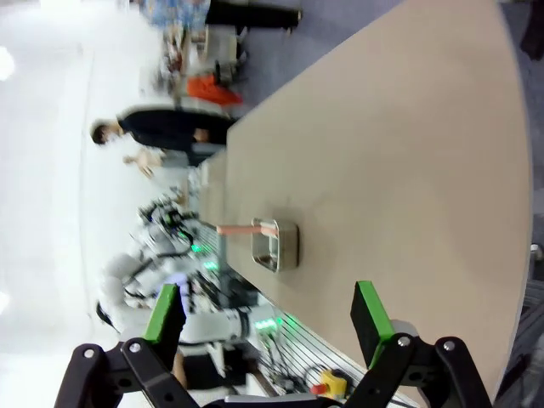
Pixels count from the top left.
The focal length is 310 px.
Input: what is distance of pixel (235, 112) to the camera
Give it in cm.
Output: 420.2 cm
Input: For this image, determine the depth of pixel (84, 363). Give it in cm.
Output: 8.1 cm
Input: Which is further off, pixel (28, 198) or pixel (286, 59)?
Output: pixel (28, 198)
